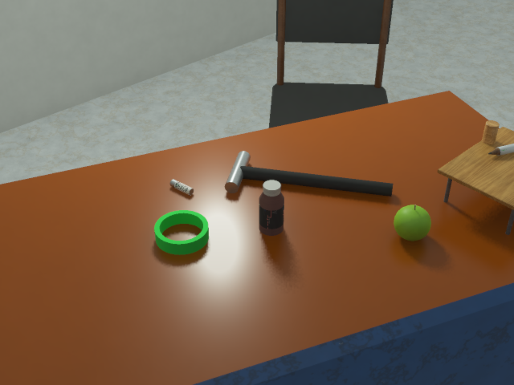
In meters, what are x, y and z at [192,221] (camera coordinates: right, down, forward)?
(-0.116, 0.052, 1.241)

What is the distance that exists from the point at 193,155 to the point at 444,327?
33.26 inches

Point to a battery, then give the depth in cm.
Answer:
(181,187), 131.7 cm

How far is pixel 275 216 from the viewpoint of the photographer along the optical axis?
1196 millimetres

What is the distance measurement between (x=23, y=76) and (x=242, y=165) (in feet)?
7.318

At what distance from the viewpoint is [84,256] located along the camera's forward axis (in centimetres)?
117.6

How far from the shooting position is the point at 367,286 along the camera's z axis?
1.116 metres

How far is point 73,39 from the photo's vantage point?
131.54 inches

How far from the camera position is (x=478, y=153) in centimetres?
129.5

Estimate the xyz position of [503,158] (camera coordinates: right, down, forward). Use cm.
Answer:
(45.5, -6.3, 128.2)

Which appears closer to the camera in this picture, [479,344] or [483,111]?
[479,344]

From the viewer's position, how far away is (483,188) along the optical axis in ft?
3.951

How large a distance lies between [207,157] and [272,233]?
0.282 metres

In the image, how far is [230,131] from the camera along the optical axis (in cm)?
331.1

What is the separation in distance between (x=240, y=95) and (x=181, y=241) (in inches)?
98.75

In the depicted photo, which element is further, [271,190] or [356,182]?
[356,182]

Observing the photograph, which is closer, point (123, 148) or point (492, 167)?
point (492, 167)

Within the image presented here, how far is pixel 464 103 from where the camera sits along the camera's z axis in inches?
63.17
